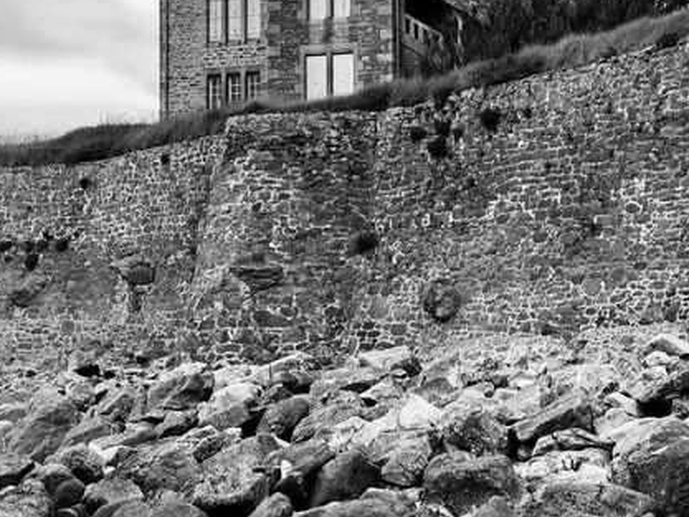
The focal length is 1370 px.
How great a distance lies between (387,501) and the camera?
1009cm

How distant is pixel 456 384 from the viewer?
17.2m

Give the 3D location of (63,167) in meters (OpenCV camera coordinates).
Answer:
(-5.55, -1.84, 28.19)

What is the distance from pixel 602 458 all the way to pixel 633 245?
7564mm

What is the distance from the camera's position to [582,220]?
18948mm

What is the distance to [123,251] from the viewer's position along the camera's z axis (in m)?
26.2

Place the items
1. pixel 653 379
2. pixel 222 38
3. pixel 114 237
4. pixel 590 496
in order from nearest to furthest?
pixel 590 496, pixel 653 379, pixel 114 237, pixel 222 38

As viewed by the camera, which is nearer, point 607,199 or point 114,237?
point 607,199

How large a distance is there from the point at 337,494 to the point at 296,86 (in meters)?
23.7

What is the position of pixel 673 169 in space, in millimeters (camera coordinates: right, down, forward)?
(4384, -1182, 17997)

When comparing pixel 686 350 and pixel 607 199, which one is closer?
pixel 686 350

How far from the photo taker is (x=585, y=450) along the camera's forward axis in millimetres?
11309

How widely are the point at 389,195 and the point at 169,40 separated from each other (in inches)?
628

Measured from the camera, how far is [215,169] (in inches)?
970

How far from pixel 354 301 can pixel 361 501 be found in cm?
1181

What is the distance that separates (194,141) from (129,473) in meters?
13.7

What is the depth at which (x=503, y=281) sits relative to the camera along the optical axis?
19687 millimetres

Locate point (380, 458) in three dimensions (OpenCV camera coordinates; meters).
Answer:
(0.30, 1.62, 11.32)

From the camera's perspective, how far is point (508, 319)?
763 inches

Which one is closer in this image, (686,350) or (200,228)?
(686,350)

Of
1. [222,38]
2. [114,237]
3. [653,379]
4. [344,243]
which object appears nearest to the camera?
[653,379]

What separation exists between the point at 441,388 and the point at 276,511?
21.4ft

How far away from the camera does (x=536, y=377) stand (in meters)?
16.5
